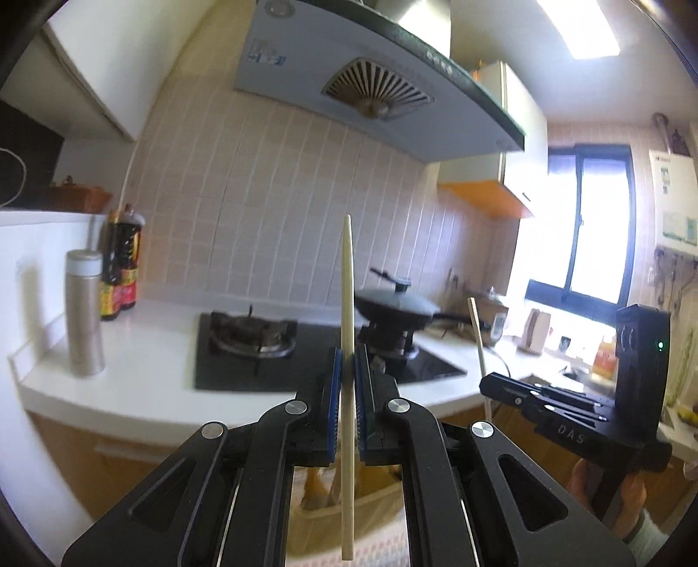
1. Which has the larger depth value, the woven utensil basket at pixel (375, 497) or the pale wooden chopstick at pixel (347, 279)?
The woven utensil basket.
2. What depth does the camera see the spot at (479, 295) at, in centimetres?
116.3 centimetres.
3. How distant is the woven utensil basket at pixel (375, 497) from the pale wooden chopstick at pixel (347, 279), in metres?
0.241 metres.
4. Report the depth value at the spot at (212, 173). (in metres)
0.732 metres.
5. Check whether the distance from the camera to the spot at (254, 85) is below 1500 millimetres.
Yes.
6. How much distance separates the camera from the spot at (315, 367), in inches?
23.3 inches.
